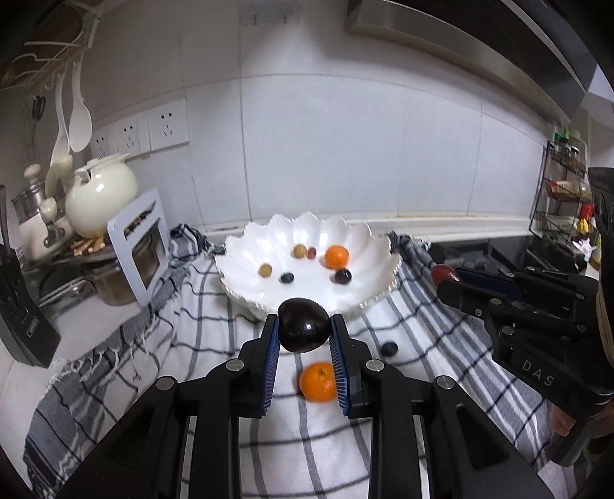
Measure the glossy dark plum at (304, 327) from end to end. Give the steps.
Actual size ≈ 2.8 cm
Endpoints: (303, 298), (306, 351)
Apparent size = √((306 - 303)² + (351 - 298)²) = 53 px
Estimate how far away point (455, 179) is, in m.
0.509
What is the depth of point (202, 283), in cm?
41.1
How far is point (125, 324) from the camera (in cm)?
28.5
